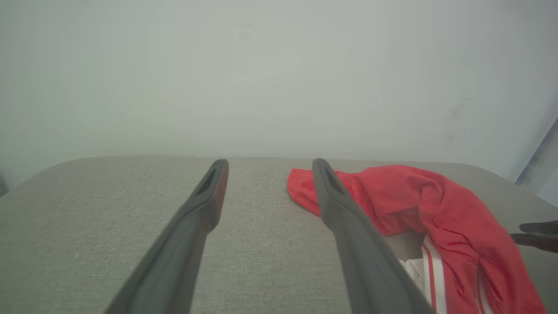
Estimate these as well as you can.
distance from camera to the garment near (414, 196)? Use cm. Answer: Approximately 25.9 cm.
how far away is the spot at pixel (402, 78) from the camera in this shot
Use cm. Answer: Approximately 63.7 cm.
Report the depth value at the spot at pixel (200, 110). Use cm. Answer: Approximately 58.1 cm.
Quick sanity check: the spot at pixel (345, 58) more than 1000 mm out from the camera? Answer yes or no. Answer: No.
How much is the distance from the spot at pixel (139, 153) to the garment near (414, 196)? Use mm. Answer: Approximately 662 mm.
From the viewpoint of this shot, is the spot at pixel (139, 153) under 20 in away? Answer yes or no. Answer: No.
